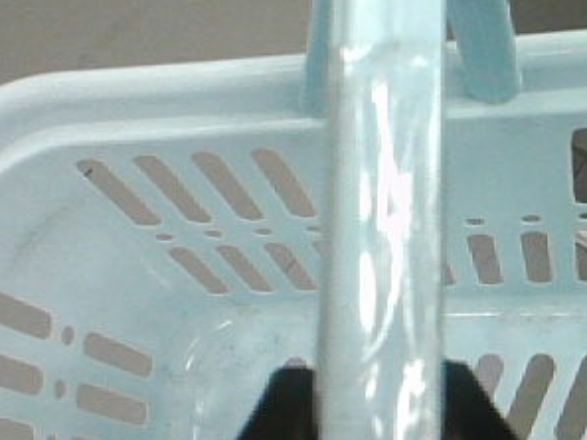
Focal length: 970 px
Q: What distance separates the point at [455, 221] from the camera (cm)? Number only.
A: 29.0
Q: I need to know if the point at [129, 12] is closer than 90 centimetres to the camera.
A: No
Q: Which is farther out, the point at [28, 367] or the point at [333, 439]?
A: point at [28, 367]
